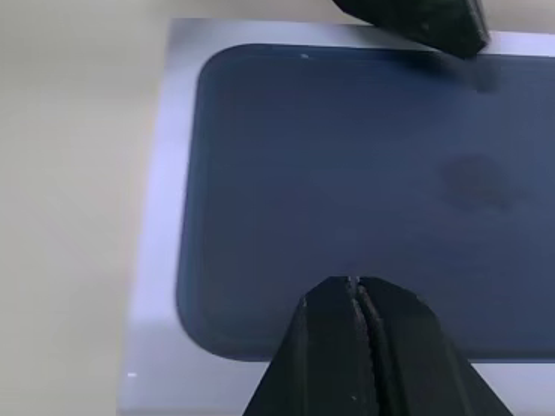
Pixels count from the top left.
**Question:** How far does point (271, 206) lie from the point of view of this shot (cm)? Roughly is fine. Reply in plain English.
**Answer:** Roughly 11 centimetres from the viewpoint.

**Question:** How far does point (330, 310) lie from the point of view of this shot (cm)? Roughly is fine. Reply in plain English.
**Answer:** Roughly 8 centimetres from the viewpoint.

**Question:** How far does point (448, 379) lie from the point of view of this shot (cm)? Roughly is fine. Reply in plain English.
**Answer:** Roughly 7 centimetres from the viewpoint.

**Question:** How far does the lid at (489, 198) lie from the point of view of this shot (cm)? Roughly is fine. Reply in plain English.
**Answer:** Roughly 11 centimetres from the viewpoint.

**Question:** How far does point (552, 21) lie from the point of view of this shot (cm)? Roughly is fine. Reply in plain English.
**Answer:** Roughly 18 centimetres from the viewpoint.

